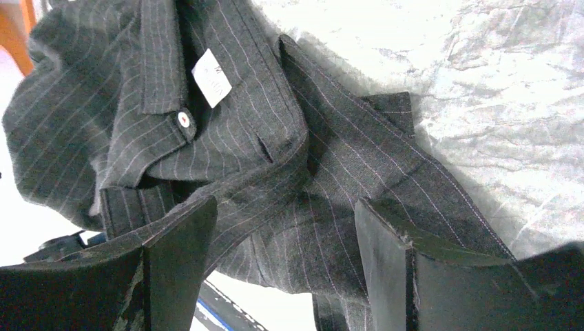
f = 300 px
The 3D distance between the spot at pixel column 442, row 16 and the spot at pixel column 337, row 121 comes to 6.6 centimetres.
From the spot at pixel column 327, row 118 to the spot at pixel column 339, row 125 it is 0.9 centimetres.
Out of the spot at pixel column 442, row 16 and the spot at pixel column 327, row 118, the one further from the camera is the spot at pixel column 327, row 118.
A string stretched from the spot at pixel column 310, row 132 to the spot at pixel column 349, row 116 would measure 2.9 centimetres.
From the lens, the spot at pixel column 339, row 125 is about 16.0 centimetres away.
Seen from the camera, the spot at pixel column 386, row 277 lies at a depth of 10.0 centimetres.
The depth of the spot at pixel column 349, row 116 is 15.4 centimetres.
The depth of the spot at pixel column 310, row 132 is 17.5 centimetres.
